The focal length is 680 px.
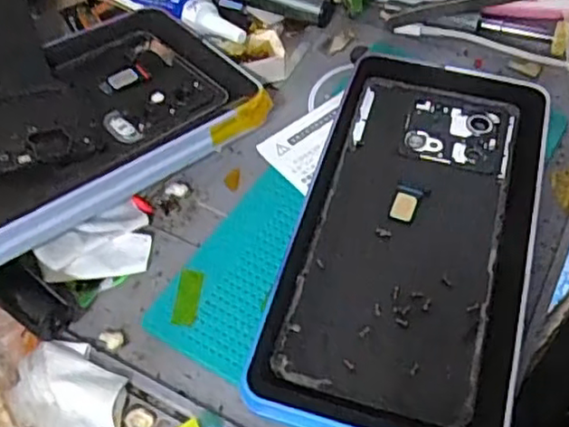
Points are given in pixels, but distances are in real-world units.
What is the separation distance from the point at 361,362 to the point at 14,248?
137mm

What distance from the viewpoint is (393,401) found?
24.8 cm

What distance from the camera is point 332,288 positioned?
272 mm

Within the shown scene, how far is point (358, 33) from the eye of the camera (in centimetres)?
37.6

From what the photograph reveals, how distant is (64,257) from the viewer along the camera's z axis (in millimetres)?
287

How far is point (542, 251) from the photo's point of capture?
299mm

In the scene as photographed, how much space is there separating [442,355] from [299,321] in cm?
5.6

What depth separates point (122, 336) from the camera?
0.910ft

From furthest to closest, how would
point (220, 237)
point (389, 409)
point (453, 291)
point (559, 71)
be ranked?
point (559, 71), point (220, 237), point (453, 291), point (389, 409)

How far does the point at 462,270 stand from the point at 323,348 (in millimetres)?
67

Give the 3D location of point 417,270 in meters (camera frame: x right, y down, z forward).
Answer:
(0.055, 0.024, 0.277)

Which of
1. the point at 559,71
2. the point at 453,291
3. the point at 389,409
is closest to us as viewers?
the point at 389,409

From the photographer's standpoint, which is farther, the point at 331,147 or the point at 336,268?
the point at 331,147

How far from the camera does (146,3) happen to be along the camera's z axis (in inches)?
14.21

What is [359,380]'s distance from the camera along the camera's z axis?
252mm

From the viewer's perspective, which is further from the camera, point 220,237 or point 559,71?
point 559,71

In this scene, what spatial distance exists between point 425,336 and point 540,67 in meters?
0.178

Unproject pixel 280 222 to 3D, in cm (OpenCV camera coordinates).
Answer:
(-0.2, 0.4, 30.4)

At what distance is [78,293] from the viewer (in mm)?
291

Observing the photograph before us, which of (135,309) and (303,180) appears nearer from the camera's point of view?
(135,309)

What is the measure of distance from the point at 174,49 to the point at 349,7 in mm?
107

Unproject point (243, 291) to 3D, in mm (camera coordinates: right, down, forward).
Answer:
(-17, 33, 285)

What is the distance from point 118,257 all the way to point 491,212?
163 millimetres
